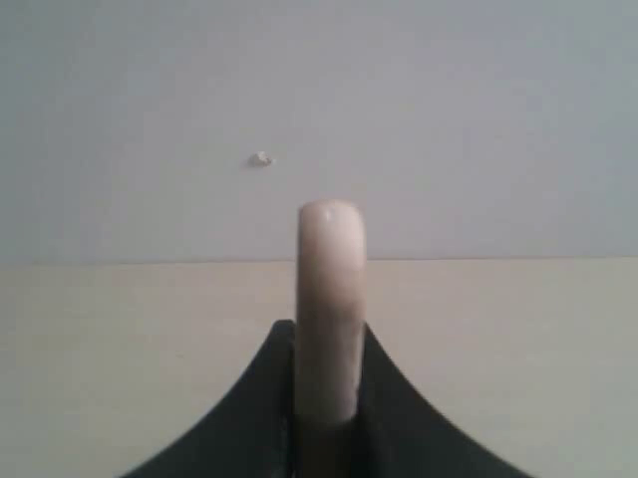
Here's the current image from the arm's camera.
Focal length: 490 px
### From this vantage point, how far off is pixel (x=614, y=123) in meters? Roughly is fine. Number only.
0.49

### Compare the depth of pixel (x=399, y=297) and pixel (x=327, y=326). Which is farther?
pixel (x=399, y=297)

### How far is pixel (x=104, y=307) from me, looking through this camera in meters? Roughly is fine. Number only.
0.50

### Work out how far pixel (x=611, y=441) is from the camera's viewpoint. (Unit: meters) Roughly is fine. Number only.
0.33

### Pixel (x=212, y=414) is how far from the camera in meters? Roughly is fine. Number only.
0.08

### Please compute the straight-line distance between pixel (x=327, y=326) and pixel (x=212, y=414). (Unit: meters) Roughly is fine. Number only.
0.02

